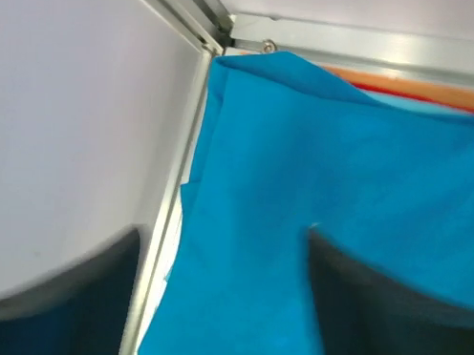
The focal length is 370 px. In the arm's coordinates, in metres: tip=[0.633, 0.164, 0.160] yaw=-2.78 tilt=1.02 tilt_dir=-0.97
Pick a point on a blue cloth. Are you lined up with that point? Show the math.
Blue cloth: at (418, 193)
Going straight down, the gripper lands at: (276, 234)
Gap right in the image ≈ 0.081 m
Gap up in the image ≈ 0.024 m
Image right, in the arm's axes = (cos(yaw), sin(yaw)) = (cos(-2.78), sin(-2.78)) = (-0.935, -0.354)
Image up, in the arm's axes = (-sin(yaw), cos(yaw)) = (0.354, -0.935)
Move = gap right * image right + gap up * image up = 0.081 * (-0.935, -0.354) + 0.024 * (0.354, -0.935) = (-0.067, -0.051) m
Target = tip + move = (0.633, 0.164) + (-0.067, -0.051) = (0.566, 0.113) m
Distance to move = sqrt((-0.067)^2 + (-0.051)^2) = 0.084 m
Lined up (within 0.02 m)? 0.084 >= 0.02, so no
